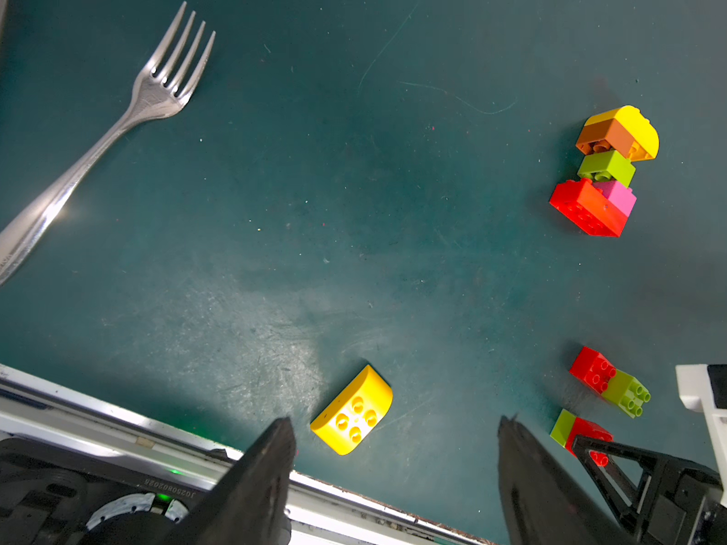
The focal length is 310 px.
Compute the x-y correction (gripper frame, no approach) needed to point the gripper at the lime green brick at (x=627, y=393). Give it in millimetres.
right: 224; down: 152
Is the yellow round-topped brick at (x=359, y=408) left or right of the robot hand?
left
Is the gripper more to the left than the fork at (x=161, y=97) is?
No.
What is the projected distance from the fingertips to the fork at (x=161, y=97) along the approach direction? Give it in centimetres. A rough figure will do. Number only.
15
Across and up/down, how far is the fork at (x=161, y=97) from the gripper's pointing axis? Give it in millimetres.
left: 145; up: 89
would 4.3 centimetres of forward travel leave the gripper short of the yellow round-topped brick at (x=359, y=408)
Yes.
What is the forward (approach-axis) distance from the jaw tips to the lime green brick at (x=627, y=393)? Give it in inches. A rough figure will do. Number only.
6
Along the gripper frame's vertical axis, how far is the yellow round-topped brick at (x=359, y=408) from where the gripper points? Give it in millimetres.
down: 107
